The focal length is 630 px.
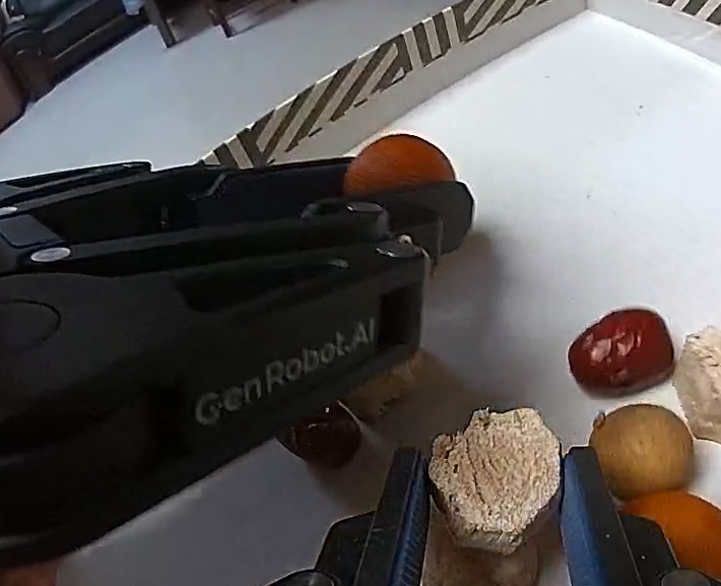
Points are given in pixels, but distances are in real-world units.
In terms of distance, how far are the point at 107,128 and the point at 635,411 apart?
117.48 inches

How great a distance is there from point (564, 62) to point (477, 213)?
0.318 feet

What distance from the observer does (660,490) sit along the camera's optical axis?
0.12 metres

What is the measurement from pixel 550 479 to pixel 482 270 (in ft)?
0.32

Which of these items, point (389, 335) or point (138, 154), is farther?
point (138, 154)

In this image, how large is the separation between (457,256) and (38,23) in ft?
15.10

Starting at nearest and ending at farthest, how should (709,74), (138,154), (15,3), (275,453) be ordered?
(275,453), (709,74), (138,154), (15,3)

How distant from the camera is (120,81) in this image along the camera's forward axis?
124.47 inches

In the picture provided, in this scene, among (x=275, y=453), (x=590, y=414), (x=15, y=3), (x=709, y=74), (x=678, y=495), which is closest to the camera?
(x=678, y=495)

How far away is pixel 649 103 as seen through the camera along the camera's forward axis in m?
0.22

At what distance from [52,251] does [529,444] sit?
3.62 inches

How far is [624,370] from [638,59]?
0.538 feet

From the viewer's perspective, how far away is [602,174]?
0.20 metres

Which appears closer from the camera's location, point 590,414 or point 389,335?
point 389,335

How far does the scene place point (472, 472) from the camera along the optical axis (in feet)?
0.37

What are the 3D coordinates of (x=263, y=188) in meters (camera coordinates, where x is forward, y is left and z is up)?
(0.161, 0.026, 0.027)

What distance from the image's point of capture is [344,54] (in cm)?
225.2

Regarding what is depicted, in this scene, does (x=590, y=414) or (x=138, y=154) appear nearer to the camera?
(x=590, y=414)

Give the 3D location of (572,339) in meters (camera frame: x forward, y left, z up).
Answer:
(0.170, -0.060, -0.013)

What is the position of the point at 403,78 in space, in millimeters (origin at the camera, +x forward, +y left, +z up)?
(245, -15, 87)

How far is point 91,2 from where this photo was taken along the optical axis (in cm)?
364.7

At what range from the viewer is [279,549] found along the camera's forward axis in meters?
0.16

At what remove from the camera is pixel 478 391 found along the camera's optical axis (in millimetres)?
170
